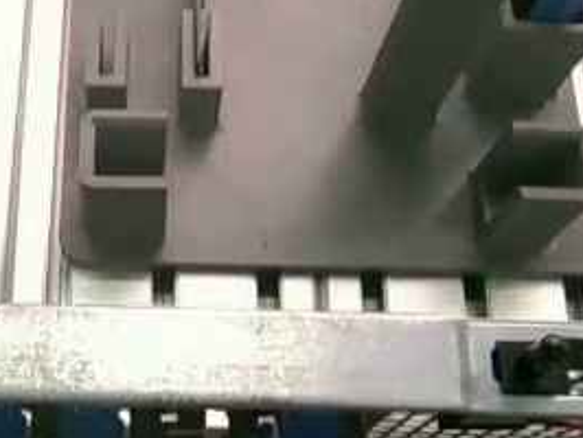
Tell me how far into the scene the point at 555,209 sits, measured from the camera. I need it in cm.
roughly 32.4 centimetres

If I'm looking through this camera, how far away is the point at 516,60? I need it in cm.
roughly 36.2 centimetres

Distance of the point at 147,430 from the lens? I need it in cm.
roughly 16.9 centimetres

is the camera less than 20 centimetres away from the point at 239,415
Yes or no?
yes

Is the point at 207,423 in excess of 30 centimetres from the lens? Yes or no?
no

